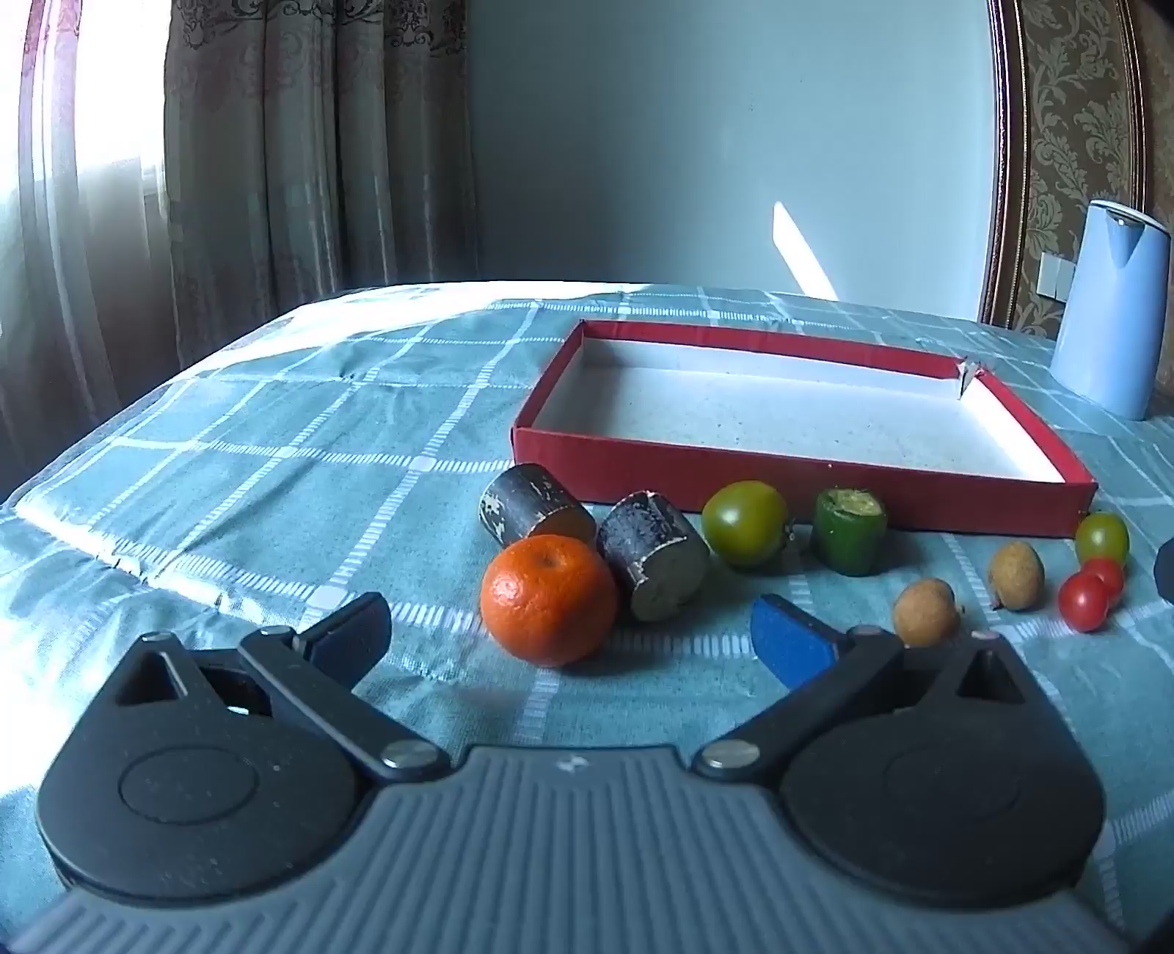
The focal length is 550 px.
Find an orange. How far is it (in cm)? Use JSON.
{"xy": [548, 591], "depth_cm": 15.9}
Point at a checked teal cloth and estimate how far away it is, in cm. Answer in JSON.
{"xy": [320, 465], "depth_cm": 27.7}
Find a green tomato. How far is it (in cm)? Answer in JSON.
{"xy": [743, 518], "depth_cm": 19.8}
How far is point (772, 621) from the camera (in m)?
0.121
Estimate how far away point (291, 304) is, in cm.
84.2
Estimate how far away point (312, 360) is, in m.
0.429
